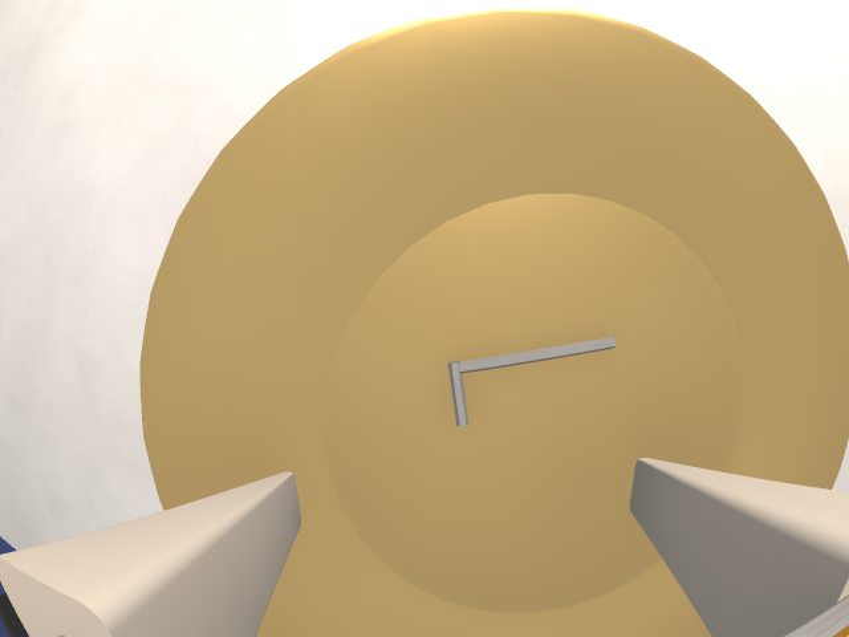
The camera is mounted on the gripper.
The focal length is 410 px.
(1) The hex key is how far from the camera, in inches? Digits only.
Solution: 4.2
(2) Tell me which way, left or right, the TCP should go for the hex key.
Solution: right
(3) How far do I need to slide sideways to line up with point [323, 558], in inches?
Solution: 1.7 left
